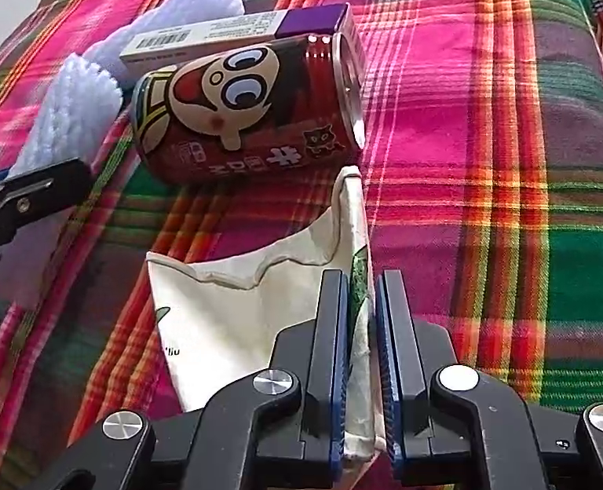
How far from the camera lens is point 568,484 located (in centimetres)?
6.4

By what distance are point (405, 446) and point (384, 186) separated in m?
0.120

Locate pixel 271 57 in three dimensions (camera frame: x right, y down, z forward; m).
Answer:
(-0.012, -0.066, 0.162)

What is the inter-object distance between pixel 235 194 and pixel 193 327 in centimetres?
7.7

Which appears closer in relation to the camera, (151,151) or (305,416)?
(305,416)

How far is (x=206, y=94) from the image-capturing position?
16.7 centimetres

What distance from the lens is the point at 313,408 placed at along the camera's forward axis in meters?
0.078

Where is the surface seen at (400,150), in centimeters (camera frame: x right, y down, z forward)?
(3.9, -3.7, 18.3)

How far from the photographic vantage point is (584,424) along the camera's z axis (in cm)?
6.4

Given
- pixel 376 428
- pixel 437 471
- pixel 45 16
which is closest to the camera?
pixel 437 471

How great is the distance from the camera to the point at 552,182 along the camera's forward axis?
0.154 m

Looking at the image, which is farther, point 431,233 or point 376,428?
point 431,233

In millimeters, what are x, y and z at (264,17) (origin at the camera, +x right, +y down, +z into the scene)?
(-19, -104, 206)

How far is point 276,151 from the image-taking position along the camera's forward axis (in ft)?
0.566

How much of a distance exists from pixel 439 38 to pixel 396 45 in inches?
0.86

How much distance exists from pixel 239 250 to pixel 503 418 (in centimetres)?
13.1

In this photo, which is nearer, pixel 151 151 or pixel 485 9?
pixel 151 151

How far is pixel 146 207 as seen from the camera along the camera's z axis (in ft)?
0.705

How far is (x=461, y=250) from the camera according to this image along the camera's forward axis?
0.153 meters

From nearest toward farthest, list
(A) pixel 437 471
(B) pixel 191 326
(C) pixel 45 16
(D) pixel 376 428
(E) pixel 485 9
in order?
(A) pixel 437 471, (D) pixel 376 428, (B) pixel 191 326, (E) pixel 485 9, (C) pixel 45 16

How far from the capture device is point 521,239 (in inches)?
5.79

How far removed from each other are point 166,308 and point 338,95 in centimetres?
9.0

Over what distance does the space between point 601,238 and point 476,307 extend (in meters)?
0.049
